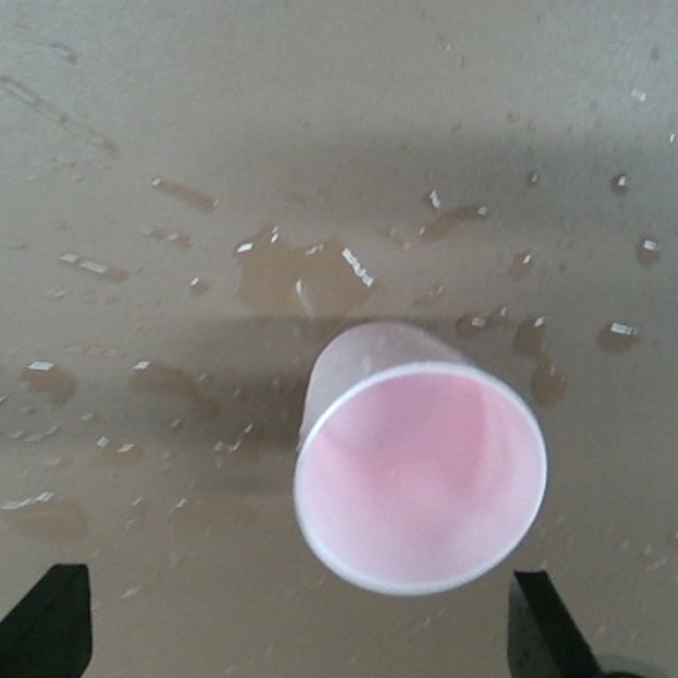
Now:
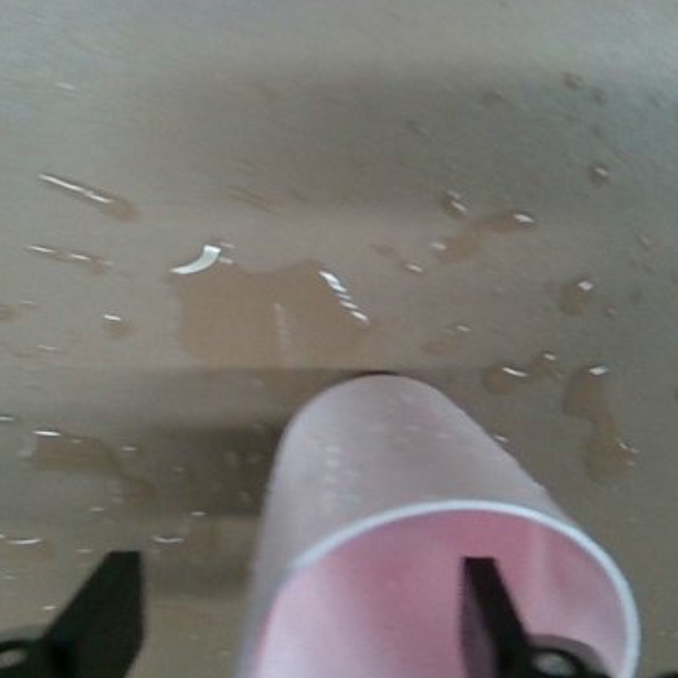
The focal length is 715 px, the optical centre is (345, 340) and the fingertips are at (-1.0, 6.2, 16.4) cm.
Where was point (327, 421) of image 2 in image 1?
[347, 347]
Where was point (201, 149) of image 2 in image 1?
[260, 163]
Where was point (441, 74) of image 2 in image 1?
[422, 112]
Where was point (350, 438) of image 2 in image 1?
[359, 347]
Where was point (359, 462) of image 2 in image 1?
[366, 356]
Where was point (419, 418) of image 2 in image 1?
[409, 337]
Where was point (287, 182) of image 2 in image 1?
[318, 185]
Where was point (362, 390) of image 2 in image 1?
[370, 328]
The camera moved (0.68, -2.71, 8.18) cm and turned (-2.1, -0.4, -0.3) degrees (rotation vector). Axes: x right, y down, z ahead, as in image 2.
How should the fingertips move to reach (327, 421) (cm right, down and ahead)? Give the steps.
Same point in image 1: (347, 347)
Lens distortion: small
With the camera's turn undone = (347, 347) rotated by (2.1, 0.4, 0.3) degrees = (352, 321)
Disparity in y = 321 − 421 = -100 px
Pixels from centre = 321 − 340 = -19 px
Depth = (focal length × move down − pixels from centre × move ahead) / disparity = (715 × (-2.71) − (-19) × 8.18) / (-100) = (-1937.65 − (-155.42)) / (-100) = -1782.23 / (-100) = 17.8 cm
Right of the camera = (x − centre x) × depth / focal length = (327 − 345) × 17.8 / 715 = -0.4 cm
Down from the camera = (y − centre y) × depth / focal length = (421 − 340) × 17.8 / 715 = 2.0 cm
From the fingertips = (right, down, depth) − fingertips = (-0.4, 2.0, 17.8) − (-1.0, 6.2, 16.4) = (0.6, -4.2, 1.4) cm
Would closing now pinch that exact spot? no
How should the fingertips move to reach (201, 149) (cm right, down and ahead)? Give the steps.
Same point in image 1: (260, 163)
Lens distortion: small
With the camera's turn undone = (260, 163) rotated by (2.1, 0.4, 0.3) degrees = (265, 135)
Disparity in x = 265 − 201 = 64 px
Pixels from centre = 265 − 345 = -80 px
Depth = (focal length × move right − pixels from centre × move ahead) / disparity = (715 × 0.68 − (-80) × 8.18) / 64 = (486.2 − (-654.4)) / 64 = 1140.6 / 64 = 17.8 cm
Right of the camera = (x − centre x) × depth / focal length = (201 − 345) × 17.8 / 715 = -3.6 cm
Down from the camera = (y − centre y) × depth / focal length = (149 − 340) × 17.8 / 715 = -4.8 cm
From the fingertips = (right, down, depth) − fingertips = (-3.6, -4.8, 17.8) − (-1.0, 6.2, 16.4) = (-2.6, -11.0, 1.4) cm
Would closing now pinch that exact spot? no
